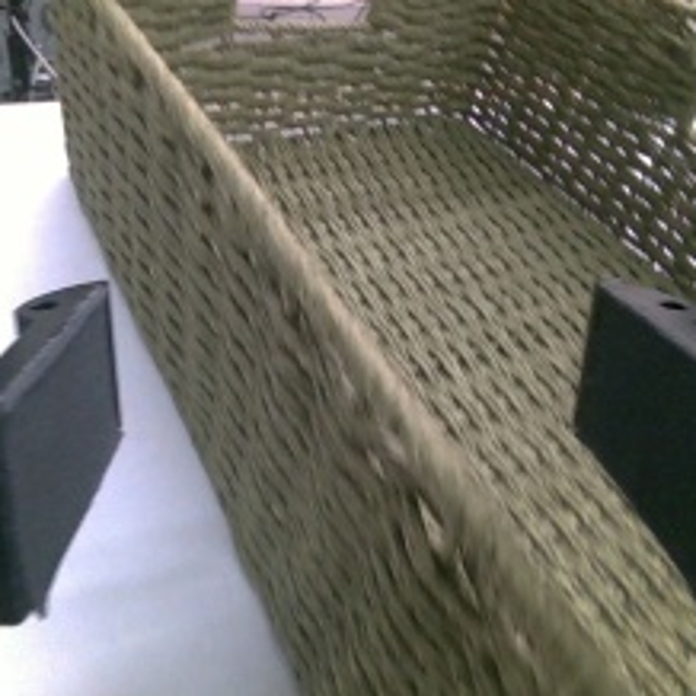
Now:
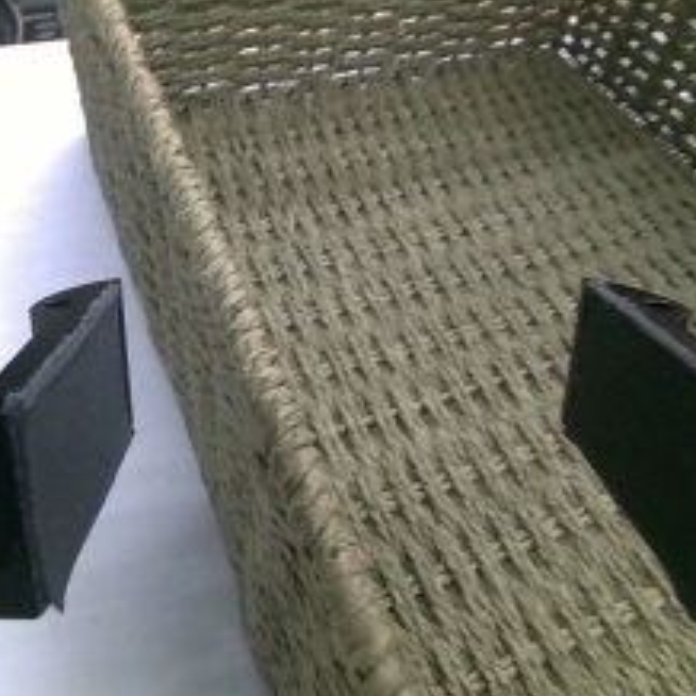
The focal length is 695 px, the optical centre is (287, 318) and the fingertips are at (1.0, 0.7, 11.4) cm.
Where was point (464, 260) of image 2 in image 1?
[402, 274]
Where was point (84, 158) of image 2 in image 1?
[71, 195]
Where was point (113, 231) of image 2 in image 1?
[101, 255]
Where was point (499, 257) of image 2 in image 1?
[431, 272]
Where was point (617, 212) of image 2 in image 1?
[524, 240]
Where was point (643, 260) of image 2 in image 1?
[547, 276]
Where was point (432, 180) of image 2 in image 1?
[371, 214]
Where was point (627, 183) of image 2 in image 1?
[530, 219]
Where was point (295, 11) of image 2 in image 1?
[251, 75]
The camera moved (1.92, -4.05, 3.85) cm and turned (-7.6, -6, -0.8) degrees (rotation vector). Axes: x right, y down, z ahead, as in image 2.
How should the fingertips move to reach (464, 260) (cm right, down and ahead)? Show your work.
In image 1: (402, 274)
Lens distortion: small
With the camera's turn undone = (402, 274) rotated by (7.6, 6, 0.8) degrees = (483, 180)
Disparity in y = 180 − 260 = -80 px
Pixels from centre = 180 − 318 = -138 px
Depth = (focal length × move down − pixels from centre × move ahead) ÷ disparity = (695 × (-4.05) − (-138) × 3.85) ÷ (-80) = (-2814.75 − (-531.3)) ÷ (-80) = -2283.45 ÷ (-80) = 28.5 cm
Right of the camera = (x − centre x) × depth ÷ focal length = (464 − 287) × 28.5 ÷ 695 = 7.3 cm
Down from the camera = (y − centre y) × depth ÷ focal length = (260 − 318) × 28.5 ÷ 695 = -2.4 cm
From the fingertips = (right, down, depth) − fingertips = (7.3, -2.4, 28.5) − (1.0, 0.7, 11.4) = (6.3, -3.1, 17.1) cm
If I closed now, would that point be between the fingertips? no
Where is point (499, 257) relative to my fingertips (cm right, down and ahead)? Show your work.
In image 1: (431, 272)
Lens distortion: small
With the camera's turn undone = (431, 272) rotated by (7.6, 6, 0.8) degrees = (514, 178)
Disparity in y = 178 − 257 = -79 px
Pixels from centre = 178 − 318 = -140 px
Depth = (focal length × move down − pixels from centre × move ahead) ÷ disparity = (695 × (-4.05) − (-140) × 3.85) ÷ (-79) = (-2814.75 − (-539)) ÷ (-79) = -2275.75 ÷ (-79) = 28.8 cm
Right of the camera = (x − centre x) × depth ÷ focal length = (499 − 287) × 28.8 ÷ 695 = 8.8 cm
Down from the camera = (y − centre y) × depth ÷ focal length = (257 − 318) × 28.8 ÷ 695 = -2.5 cm
From the fingertips = (right, down, depth) − fingertips = (8.8, -2.5, 28.8) − (1.0, 0.7, 11.4) = (7.8, -3.2, 17.4) cm
If I closed now, would that point be between the fingertips? no
